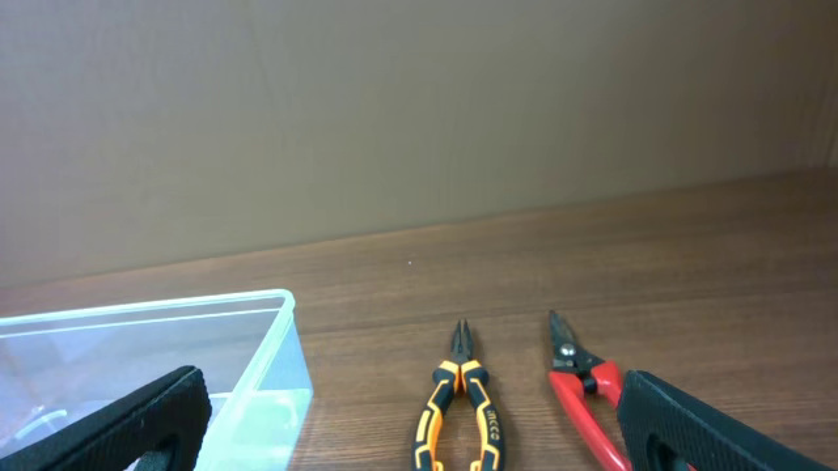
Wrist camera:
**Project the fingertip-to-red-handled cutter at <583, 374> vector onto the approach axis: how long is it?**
roughly 174 mm

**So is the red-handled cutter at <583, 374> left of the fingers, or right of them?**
right

